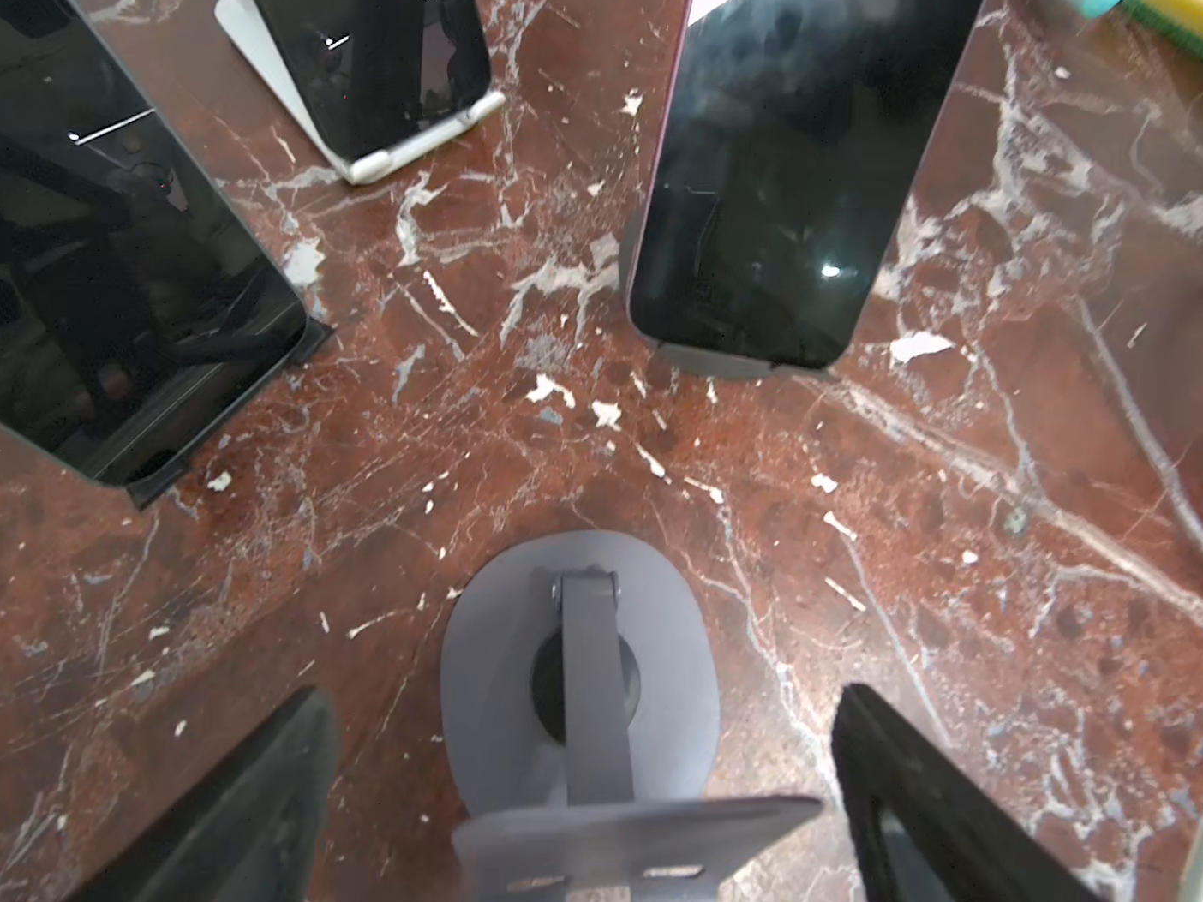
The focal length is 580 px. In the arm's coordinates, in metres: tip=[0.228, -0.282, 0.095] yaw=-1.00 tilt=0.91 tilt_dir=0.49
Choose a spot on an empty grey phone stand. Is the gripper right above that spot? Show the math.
Empty grey phone stand: pixel (503, 682)
Going straight down, the gripper lands at: (549, 705)
Offset right in the picture ≈ -0.014 m
Offset up in the picture ≈ 0.006 m
Picture right, in the arm's axes = (cos(yaw), sin(yaw)) = (cos(-1.00), sin(-1.00)) = (0.540, -0.841)
Picture up, in the arm's axes = (-sin(yaw), cos(yaw)) = (0.841, 0.540)
Move = offset right · picture right + offset up · picture up = -0.014 · (0.540, -0.841) + 0.006 · (0.841, 0.540) = (-0.003, 0.015) m
Target = tip + move = (0.228, -0.282) + (-0.003, 0.015) = (0.225, -0.267) m
Distance to move = √((-0.003)² + 0.015²) = 0.015 m
Lined up (within 0.02 m)? 0.015 < 0.02, so yes
